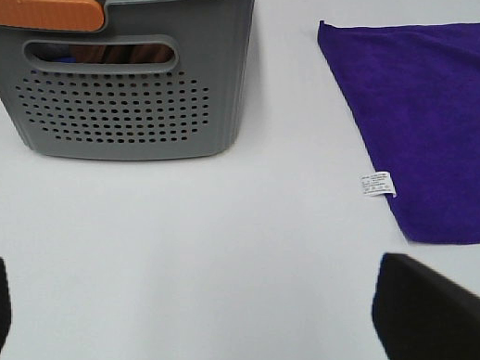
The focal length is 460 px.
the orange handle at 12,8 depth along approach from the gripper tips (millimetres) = 243
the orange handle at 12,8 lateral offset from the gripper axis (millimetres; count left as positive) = +123
